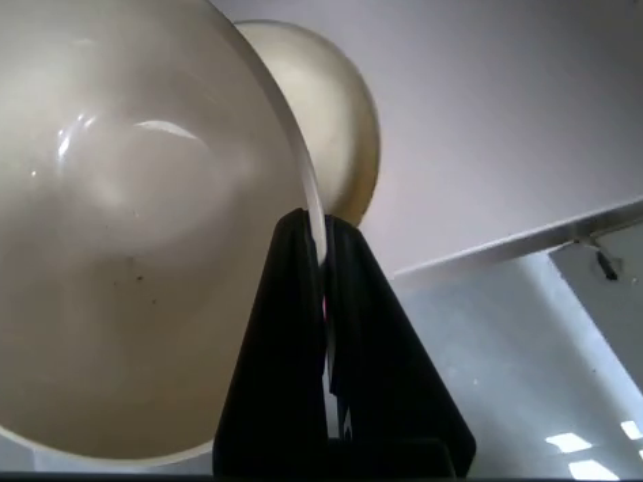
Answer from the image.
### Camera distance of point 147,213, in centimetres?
about 18.9 centimetres

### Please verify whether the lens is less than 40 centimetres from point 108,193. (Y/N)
Y

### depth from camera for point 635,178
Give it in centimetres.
about 20.2 centimetres

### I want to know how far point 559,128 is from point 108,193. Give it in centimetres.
about 20.4 centimetres

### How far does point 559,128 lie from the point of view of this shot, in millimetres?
about 210 millimetres

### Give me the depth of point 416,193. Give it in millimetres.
about 219 millimetres

